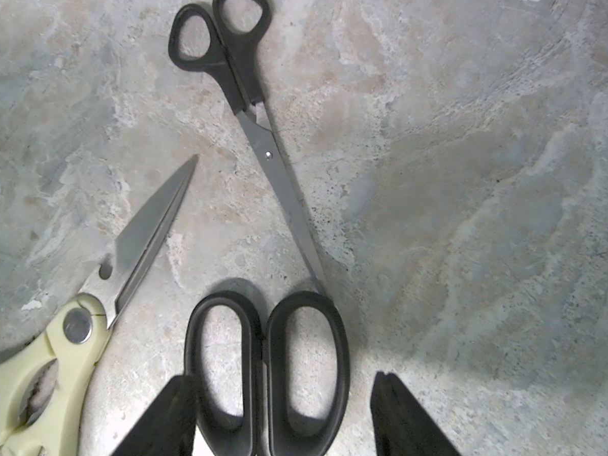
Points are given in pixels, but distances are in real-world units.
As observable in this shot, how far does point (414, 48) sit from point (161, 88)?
0.404 ft

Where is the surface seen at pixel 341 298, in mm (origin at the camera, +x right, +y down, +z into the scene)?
(16, 28, 154)

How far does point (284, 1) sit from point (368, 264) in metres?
0.124

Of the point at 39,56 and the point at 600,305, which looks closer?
the point at 600,305

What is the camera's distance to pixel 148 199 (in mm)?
162

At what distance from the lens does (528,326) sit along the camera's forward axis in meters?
0.149

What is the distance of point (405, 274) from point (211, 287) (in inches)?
3.39

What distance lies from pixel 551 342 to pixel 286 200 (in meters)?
0.118

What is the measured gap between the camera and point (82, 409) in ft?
0.529

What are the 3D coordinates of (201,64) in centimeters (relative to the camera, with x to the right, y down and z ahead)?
(-5.0, -7.4, 15.7)

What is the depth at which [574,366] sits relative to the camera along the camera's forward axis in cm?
14.7

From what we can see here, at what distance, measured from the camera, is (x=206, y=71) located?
158 millimetres

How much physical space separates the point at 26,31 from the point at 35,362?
0.164 metres

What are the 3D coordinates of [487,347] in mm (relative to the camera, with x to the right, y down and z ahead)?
(73, 44, 150)

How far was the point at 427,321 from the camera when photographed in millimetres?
152

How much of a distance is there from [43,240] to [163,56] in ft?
0.351

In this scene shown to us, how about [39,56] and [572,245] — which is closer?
[572,245]

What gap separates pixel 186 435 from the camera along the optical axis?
0.316 ft

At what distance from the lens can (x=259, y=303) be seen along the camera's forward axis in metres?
0.156

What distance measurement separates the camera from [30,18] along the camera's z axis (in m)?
0.170
